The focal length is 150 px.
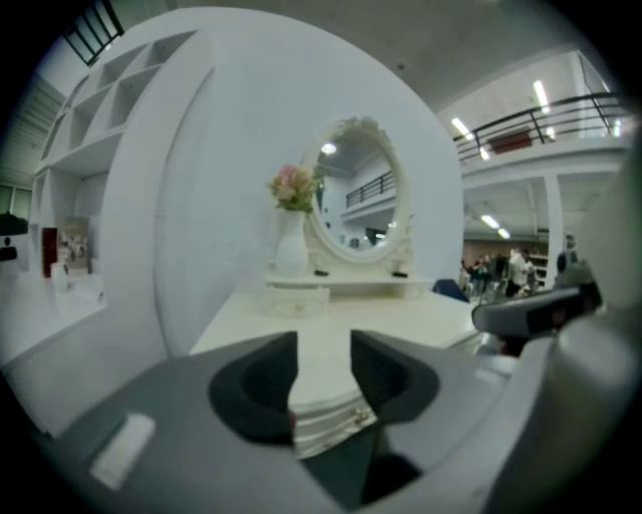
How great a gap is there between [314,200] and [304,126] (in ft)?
1.186

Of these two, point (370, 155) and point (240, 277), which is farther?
point (370, 155)

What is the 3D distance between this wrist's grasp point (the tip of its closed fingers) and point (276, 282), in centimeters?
33.2

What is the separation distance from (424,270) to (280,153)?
974 millimetres

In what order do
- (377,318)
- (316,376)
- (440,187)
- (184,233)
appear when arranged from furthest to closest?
(440,187) → (184,233) → (377,318) → (316,376)

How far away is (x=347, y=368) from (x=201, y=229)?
2.065 ft

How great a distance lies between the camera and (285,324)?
33.8 centimetres

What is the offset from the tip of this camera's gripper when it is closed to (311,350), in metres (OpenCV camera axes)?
(-0.027, 0.118, 0.141)

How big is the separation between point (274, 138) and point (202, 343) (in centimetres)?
71.8

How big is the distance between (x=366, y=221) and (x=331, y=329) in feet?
1.704

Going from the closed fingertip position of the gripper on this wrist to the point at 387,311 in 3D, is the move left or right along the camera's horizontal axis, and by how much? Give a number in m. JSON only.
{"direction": "right", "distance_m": 0.209}

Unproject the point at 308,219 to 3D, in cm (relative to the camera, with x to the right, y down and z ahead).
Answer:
(-4.9, -13.9, 54.1)

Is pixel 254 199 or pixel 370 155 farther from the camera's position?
pixel 370 155

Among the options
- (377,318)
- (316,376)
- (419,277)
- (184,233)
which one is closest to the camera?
(316,376)

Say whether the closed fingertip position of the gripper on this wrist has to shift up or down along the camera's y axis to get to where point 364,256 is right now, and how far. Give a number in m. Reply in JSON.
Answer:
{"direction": "up", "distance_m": 0.057}

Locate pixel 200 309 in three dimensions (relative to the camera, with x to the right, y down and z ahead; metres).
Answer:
(-0.485, 0.209, 0.490)

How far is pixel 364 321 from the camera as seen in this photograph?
384 mm

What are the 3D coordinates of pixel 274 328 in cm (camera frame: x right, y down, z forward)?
(-10.7, 16.1, 31.4)

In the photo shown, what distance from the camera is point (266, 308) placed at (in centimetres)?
36.9

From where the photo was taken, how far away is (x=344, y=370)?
0.667 ft

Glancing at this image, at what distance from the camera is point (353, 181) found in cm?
64.2

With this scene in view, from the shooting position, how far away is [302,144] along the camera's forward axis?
1.792ft

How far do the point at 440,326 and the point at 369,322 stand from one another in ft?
0.699

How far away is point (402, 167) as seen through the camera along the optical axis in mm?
648

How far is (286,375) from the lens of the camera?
7.8 centimetres

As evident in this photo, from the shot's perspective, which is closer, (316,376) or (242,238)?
(316,376)

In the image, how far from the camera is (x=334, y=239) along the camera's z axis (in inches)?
22.49
